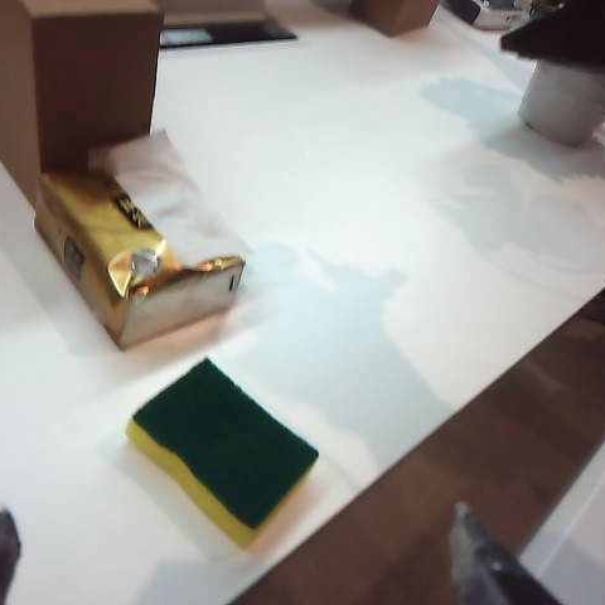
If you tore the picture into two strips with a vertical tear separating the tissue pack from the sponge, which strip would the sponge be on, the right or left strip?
Right.

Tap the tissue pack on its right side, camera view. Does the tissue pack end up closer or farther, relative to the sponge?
Farther.

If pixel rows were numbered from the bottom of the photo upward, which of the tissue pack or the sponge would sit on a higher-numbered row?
The tissue pack.

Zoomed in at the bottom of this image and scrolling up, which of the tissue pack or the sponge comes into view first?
The sponge.

